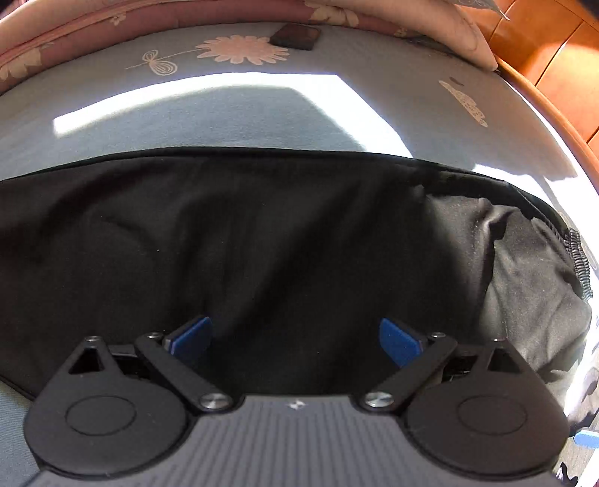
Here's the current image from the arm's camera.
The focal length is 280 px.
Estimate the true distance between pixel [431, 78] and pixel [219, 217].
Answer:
19.1 in
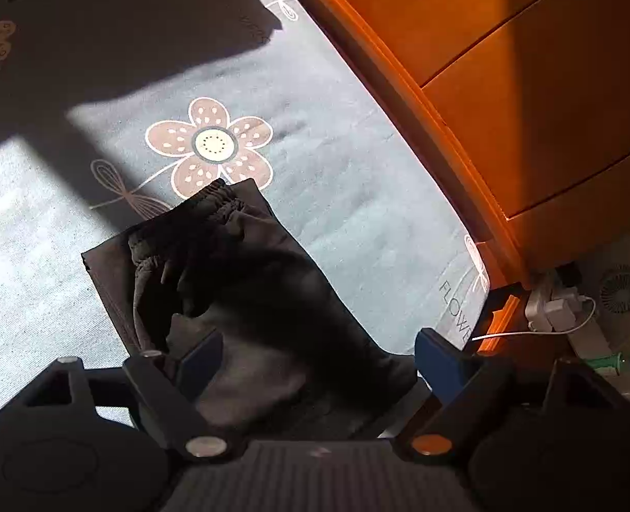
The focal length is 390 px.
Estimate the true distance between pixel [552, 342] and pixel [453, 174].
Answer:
16.4 in
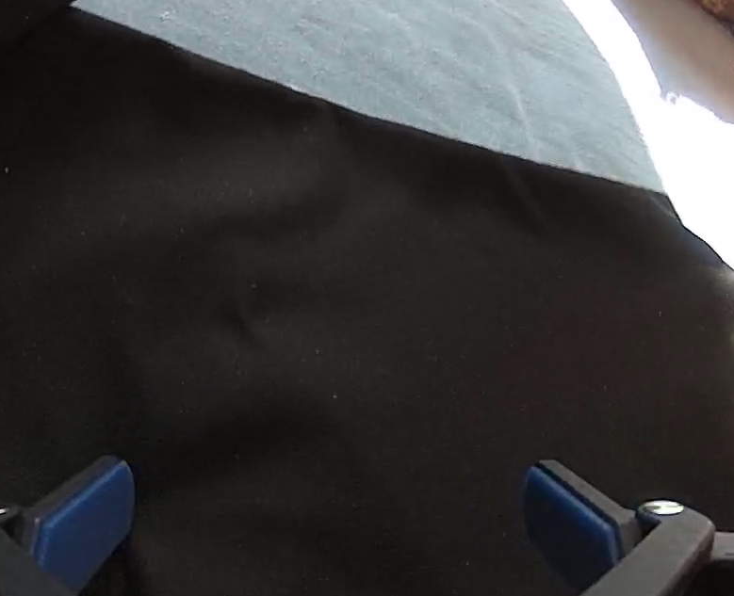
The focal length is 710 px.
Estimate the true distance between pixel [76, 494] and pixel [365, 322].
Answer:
4.4 in
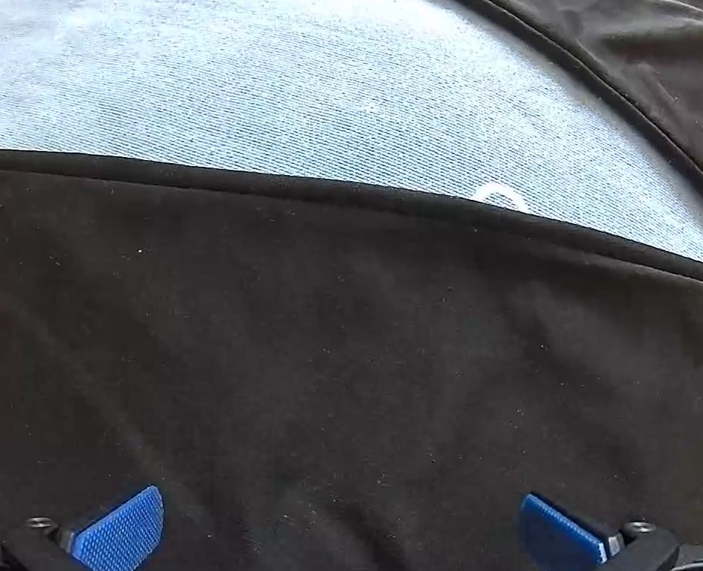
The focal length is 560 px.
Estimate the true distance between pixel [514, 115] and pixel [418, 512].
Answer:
6.4 in
